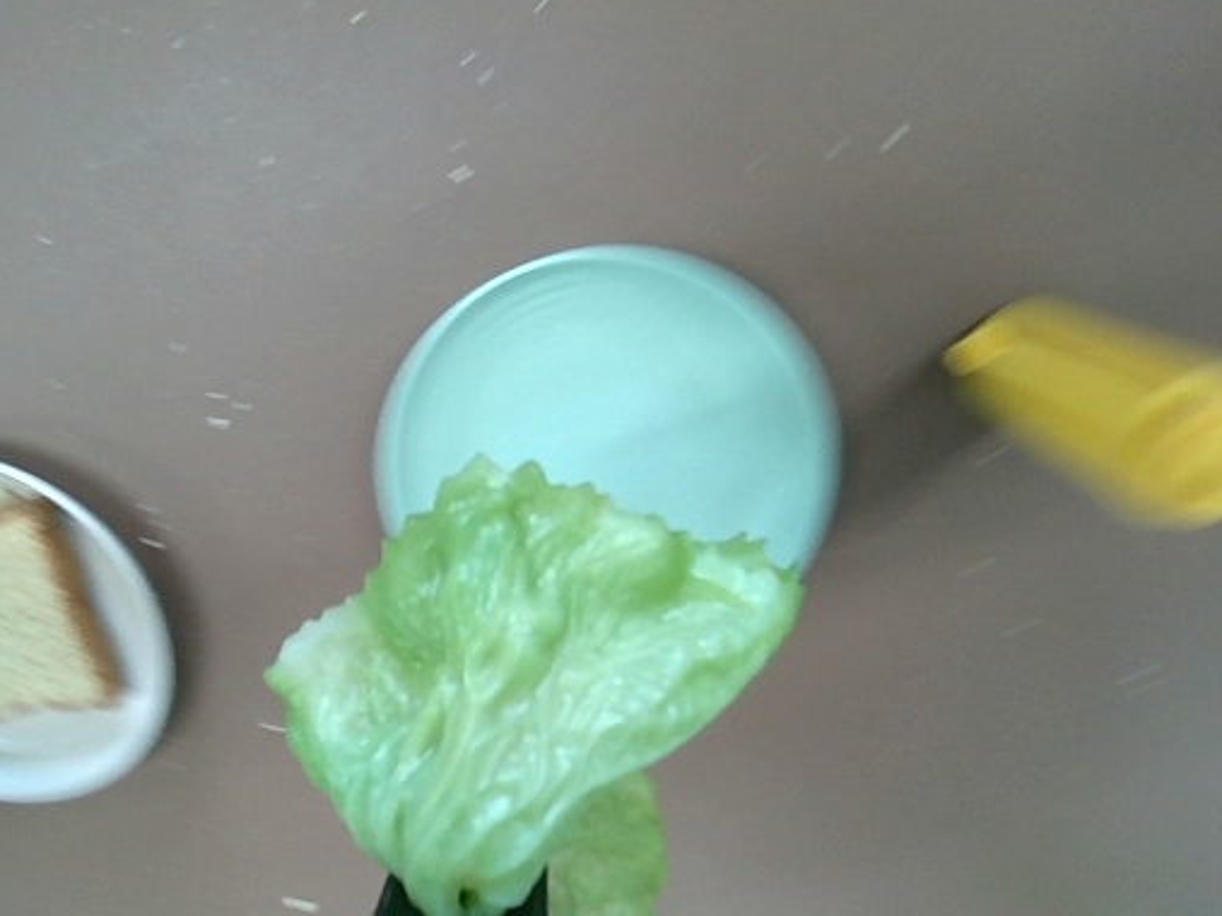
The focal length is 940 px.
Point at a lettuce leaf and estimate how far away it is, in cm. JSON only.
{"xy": [541, 639], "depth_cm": 14.1}
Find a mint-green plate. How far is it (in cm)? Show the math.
Location: (637, 370)
Endpoints: (395, 378), (835, 417)
Span in pixels = √((835 - 395)² + (417 - 378)²) = 442 px
Real span ≈ 19.0 cm
Distance = focal length × real span / span in pixels = 940 × 19.0 / 442 = 40.4 cm
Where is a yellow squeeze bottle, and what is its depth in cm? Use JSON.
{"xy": [1184, 430], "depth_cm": 28.4}
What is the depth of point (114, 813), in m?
0.543
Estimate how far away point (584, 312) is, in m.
0.405
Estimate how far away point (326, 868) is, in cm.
55.0
